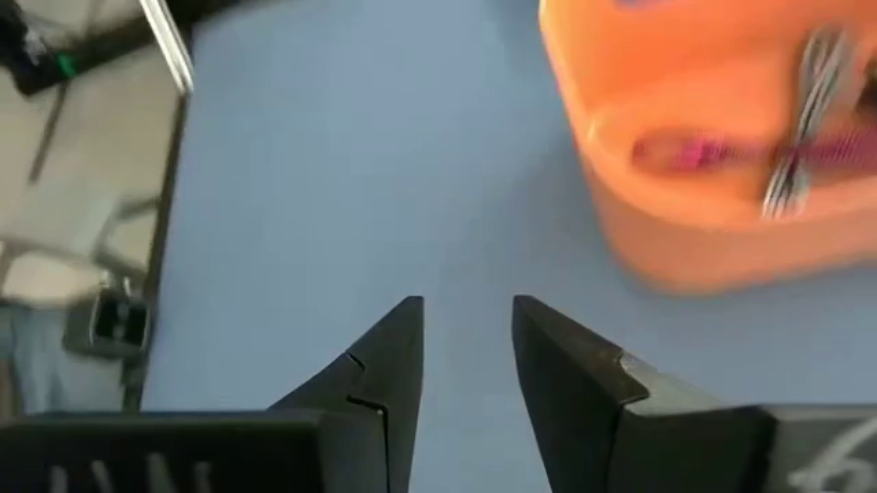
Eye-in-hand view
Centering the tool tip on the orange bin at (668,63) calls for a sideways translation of 6 in right.
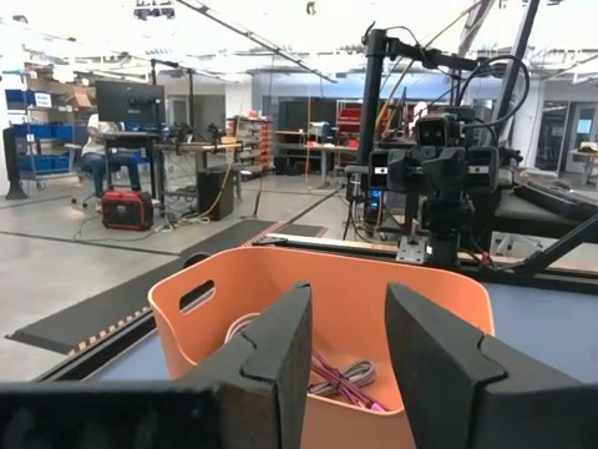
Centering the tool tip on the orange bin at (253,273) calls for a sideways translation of 3 in left.
